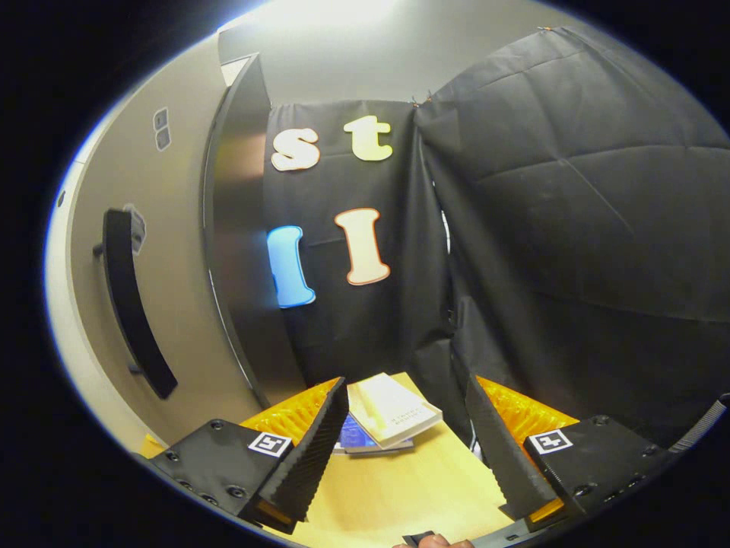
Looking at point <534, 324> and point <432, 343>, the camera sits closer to point <534, 324>.
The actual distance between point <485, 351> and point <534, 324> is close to 27.5 cm.
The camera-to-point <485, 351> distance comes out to 75.2 cm.
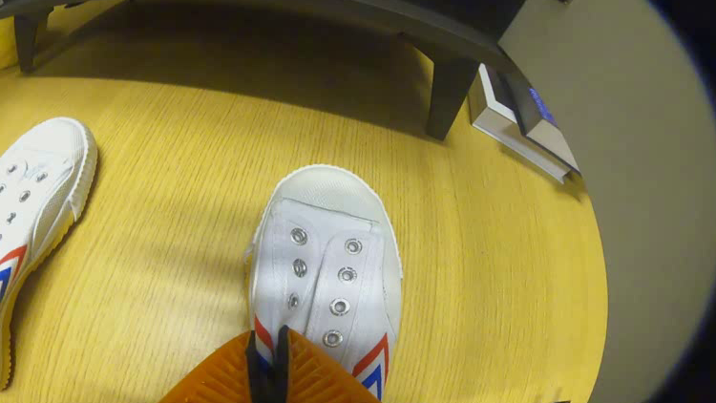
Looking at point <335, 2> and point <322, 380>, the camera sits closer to point <322, 380>.
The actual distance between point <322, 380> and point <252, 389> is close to 2.8 cm.
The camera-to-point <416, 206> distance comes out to 24.5 cm.
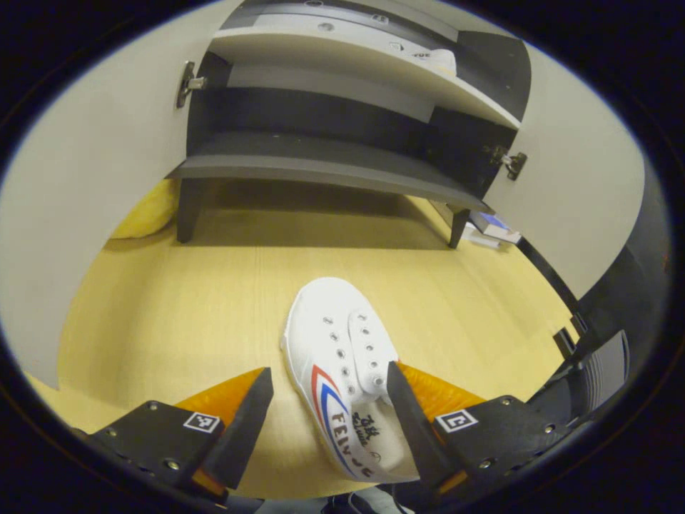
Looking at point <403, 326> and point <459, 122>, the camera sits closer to point <403, 326>.
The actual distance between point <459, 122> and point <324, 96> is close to 27.1 cm.
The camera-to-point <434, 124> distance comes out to 39.7 cm.
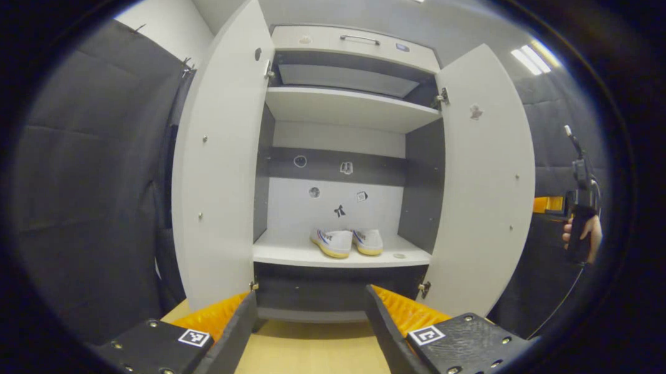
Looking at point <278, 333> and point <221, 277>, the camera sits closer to point <221, 277>.
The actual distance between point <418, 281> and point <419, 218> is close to 23.4 cm.
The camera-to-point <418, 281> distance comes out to 52.3 cm.
